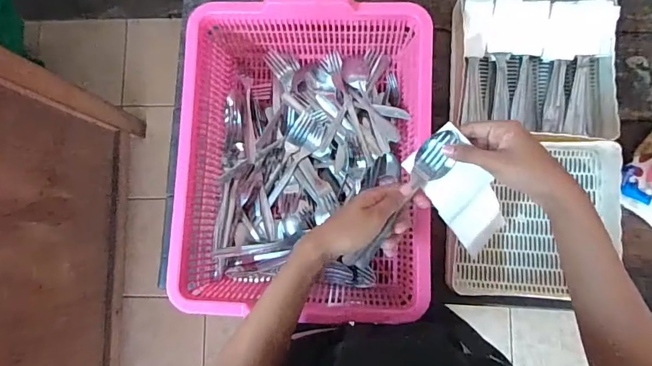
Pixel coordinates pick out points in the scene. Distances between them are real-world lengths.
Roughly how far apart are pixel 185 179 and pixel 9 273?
547 mm

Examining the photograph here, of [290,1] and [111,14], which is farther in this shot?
[111,14]

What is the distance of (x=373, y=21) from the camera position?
0.56 m

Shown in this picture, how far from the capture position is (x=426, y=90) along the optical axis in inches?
21.11

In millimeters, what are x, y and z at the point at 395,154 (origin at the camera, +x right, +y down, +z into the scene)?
(96, -39, 611)

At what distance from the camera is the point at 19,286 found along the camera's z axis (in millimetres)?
859

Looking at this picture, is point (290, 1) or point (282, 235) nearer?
point (290, 1)

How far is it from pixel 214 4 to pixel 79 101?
2.226 ft

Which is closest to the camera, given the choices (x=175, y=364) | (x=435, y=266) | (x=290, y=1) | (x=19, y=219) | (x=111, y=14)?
(x=290, y=1)

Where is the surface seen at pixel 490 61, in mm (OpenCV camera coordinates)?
(237, -175, 639)

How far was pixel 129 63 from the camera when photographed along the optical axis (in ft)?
4.62

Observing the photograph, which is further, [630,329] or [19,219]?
[19,219]

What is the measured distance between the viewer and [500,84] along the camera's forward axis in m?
0.64

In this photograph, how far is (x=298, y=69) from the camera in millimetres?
638

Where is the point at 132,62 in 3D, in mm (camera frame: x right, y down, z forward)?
(-622, -386, 1415)

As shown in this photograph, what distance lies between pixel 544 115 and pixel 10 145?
92.6 centimetres

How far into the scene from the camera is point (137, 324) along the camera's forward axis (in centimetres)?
129.9

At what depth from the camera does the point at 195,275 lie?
22.39 inches

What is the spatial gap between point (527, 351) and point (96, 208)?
3.986ft

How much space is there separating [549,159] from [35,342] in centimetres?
99.1

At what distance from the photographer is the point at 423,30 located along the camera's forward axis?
1.785ft

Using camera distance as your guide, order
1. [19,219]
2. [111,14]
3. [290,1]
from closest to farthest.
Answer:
1. [290,1]
2. [19,219]
3. [111,14]

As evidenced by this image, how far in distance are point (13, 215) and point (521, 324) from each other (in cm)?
126.5
